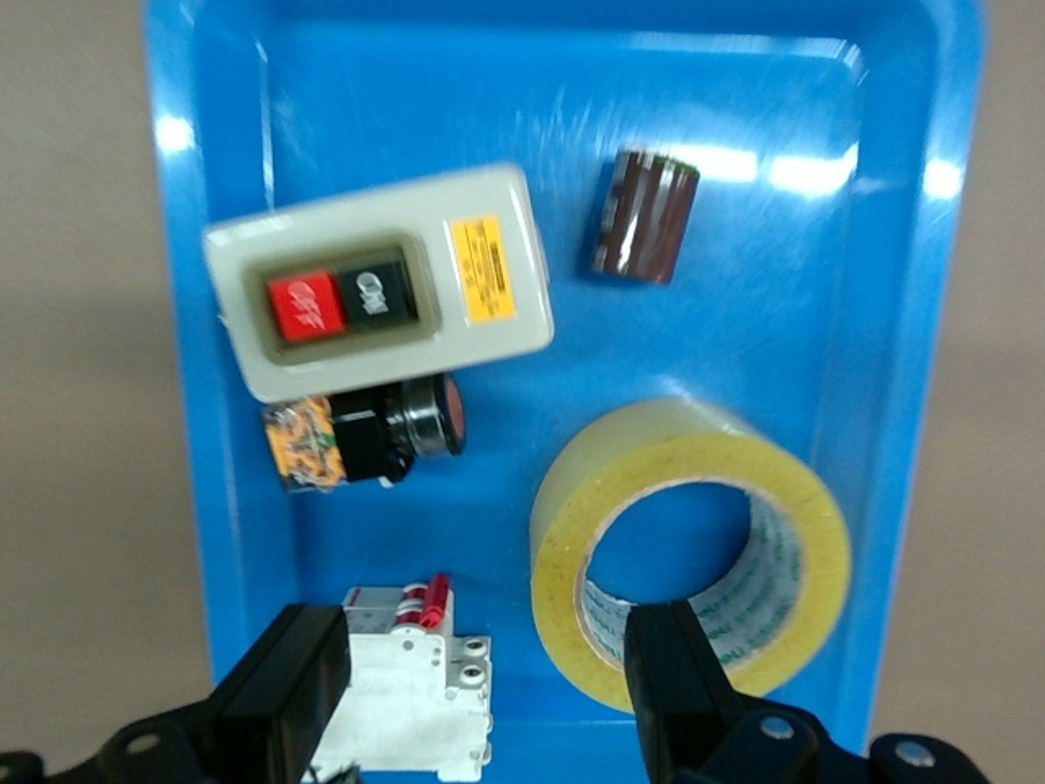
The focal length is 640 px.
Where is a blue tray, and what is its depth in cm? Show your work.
Position in the image: (822, 115)
Opposite edges: (185, 391), (924, 391)
Apparent size = 924 - 185 = 739 px
True size ~ 26.1 cm
Distance = focal length * true size / apparent size = 640 * 26.1 / 739 = 22.6 cm
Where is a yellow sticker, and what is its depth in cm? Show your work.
Position in the image: (477, 236)
Opposite edges: (473, 219), (493, 318)
Apparent size = sqrt((493 - 473)**2 + (318 - 219)**2) = 101 px
True size ~ 3.0 cm
Distance = focal length * true size / apparent size = 640 * 3.0 / 101 = 19.0 cm
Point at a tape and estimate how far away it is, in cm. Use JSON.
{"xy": [768, 616], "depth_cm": 23.8}
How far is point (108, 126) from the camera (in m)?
0.225
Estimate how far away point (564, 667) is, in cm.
22.8
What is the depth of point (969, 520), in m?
0.270
